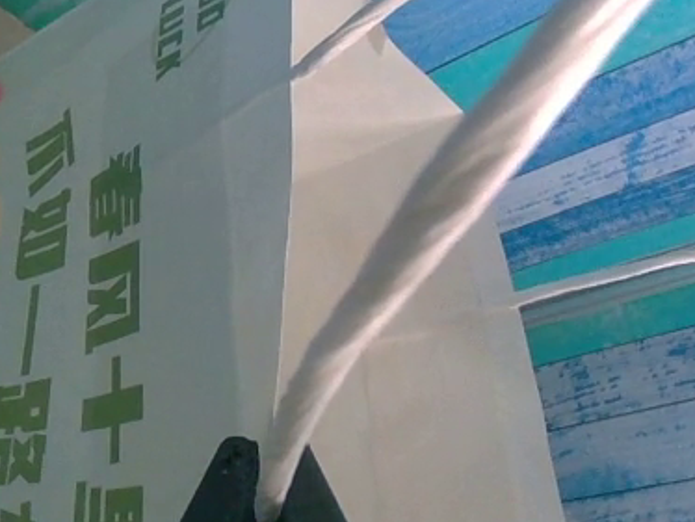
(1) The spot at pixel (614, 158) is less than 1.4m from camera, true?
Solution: Yes.
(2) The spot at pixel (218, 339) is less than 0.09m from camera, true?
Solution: No.
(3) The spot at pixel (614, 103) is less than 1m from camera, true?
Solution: Yes.
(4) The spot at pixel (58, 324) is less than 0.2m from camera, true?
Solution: Yes.
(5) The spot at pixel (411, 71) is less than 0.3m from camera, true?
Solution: Yes.
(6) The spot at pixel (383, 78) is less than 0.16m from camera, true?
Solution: No.
